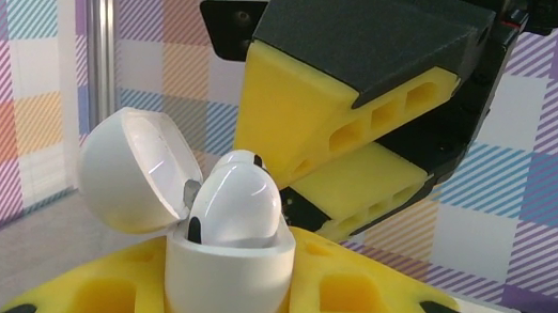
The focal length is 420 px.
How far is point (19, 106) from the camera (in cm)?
62.5
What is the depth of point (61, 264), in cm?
50.6
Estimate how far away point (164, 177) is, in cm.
7.0
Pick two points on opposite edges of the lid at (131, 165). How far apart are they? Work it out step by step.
Real size ≈ 2.0 cm
Opposite edges: (102, 122), (171, 225)
Size in the image = √((171 - 102)² + (225 - 122)²) = 124 px
